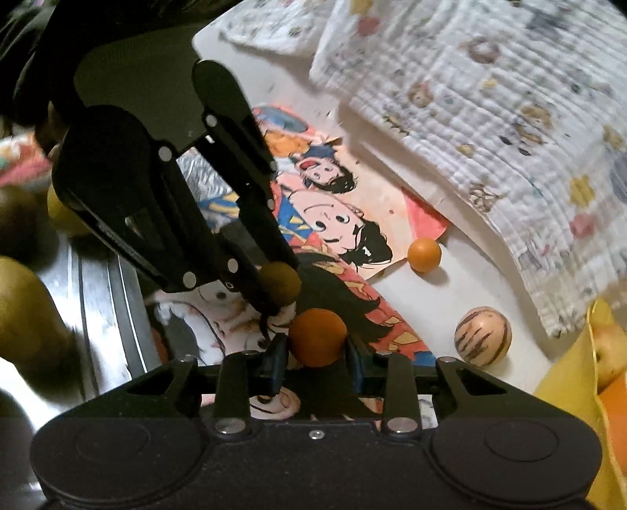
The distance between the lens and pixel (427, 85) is 25.2 centimeters.
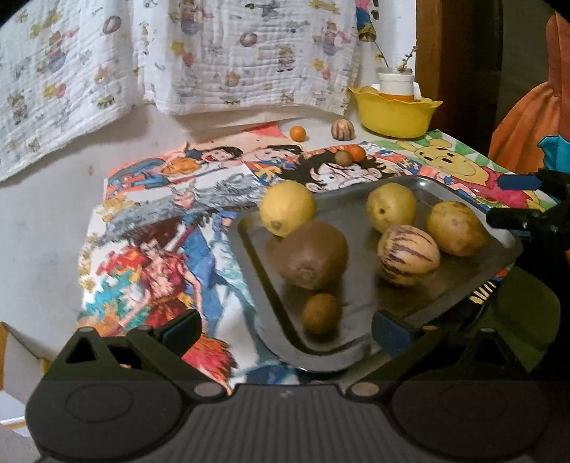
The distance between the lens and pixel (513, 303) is 17.9 centimeters.
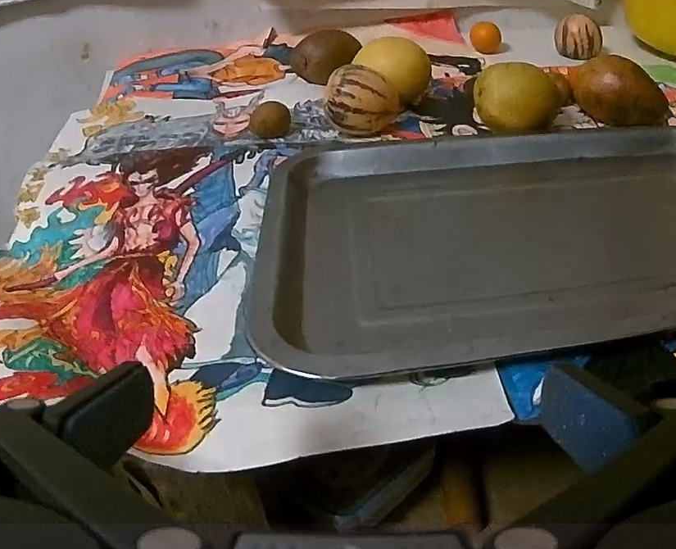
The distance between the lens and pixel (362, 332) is 26.0 centimeters.
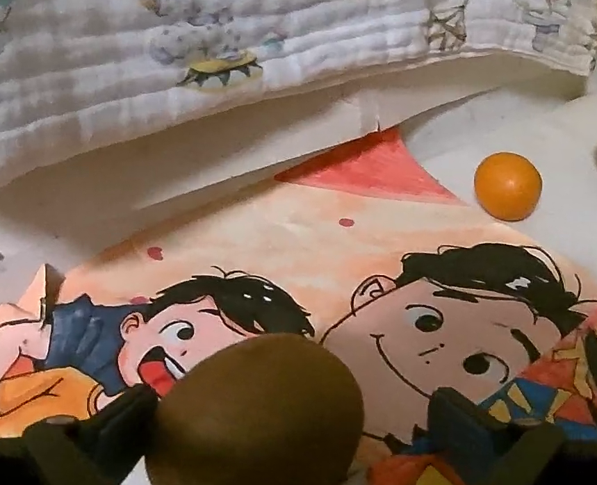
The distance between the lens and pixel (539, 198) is 25.8 centimeters.
